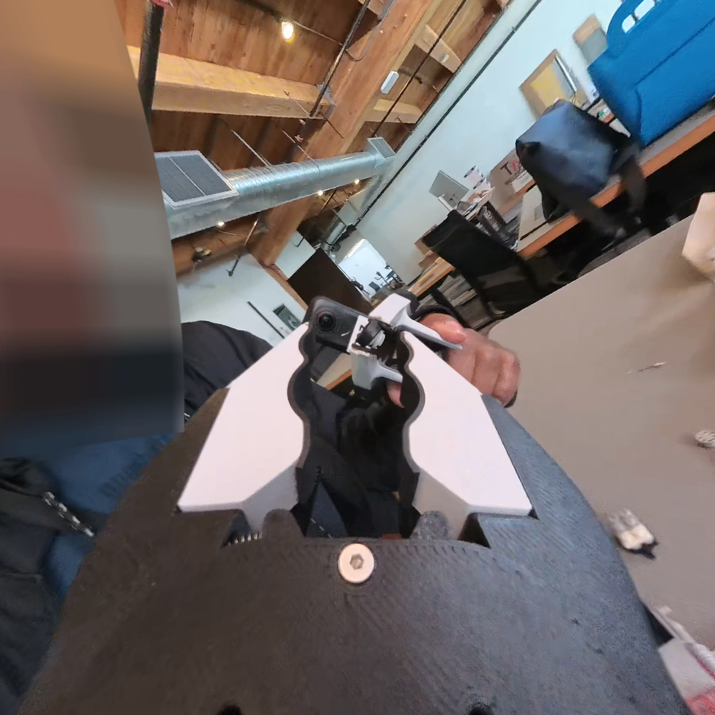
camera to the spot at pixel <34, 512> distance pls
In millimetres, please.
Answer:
197
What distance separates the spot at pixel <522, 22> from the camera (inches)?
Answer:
185.3
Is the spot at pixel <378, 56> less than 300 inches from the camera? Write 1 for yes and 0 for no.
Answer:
1
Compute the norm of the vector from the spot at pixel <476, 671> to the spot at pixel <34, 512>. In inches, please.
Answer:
11.2
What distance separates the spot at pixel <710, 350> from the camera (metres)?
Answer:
0.266
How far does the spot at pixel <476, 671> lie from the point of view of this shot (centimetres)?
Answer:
4.0
